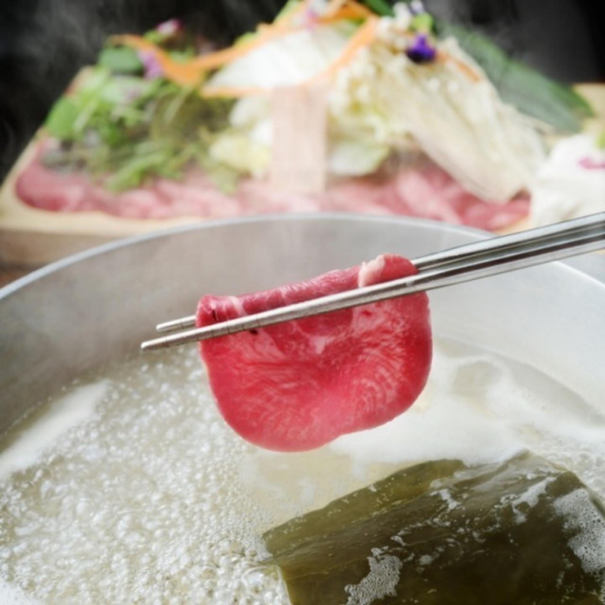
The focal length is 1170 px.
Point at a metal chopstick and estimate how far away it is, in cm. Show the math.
Location: (452, 255)
Edge pixels: (155, 328), (600, 213)
Size in pixels = √((600 - 155)² + (328 - 213)²) = 460 px
Real size ≈ 13.4 cm
Distance = focal length × real size / size in pixels = 1170 × 13.4 / 460 = 34.1 cm
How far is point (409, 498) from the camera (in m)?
0.37
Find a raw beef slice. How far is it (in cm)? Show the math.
Location: (318, 360)
Edge pixels: (213, 389), (429, 329)
Size in pixels = √((429 - 213)² + (389 - 329)²) = 224 px
Real size ≈ 6.9 cm
Distance = focal length × real size / size in pixels = 1170 × 6.9 / 224 = 36.0 cm
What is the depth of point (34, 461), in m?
0.39
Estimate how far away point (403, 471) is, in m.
0.38
